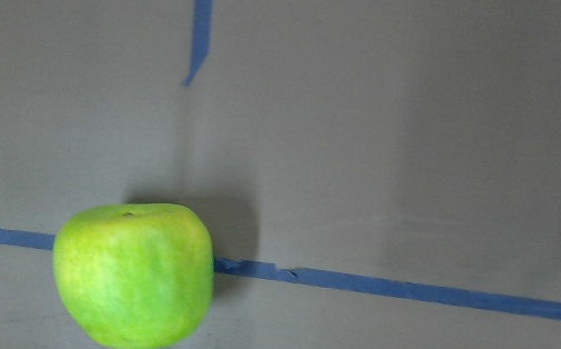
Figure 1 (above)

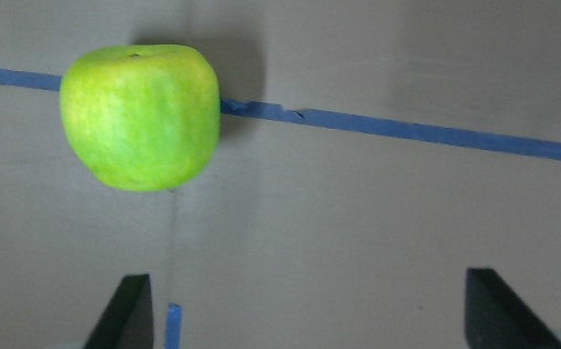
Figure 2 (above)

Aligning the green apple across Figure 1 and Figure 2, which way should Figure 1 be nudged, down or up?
up
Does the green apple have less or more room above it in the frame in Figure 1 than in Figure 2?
more
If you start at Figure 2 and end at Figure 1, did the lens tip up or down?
up
